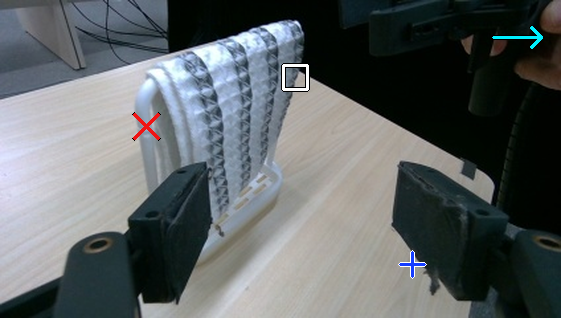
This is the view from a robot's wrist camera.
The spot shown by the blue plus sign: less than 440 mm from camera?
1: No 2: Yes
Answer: 2
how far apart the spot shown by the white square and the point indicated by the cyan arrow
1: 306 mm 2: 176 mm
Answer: 2
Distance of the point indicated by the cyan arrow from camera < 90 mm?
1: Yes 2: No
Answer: 2
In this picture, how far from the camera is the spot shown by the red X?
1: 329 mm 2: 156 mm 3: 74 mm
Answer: 2
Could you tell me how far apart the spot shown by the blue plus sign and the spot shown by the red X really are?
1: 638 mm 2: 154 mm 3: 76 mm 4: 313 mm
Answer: 4
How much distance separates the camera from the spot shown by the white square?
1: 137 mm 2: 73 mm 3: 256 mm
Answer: 3
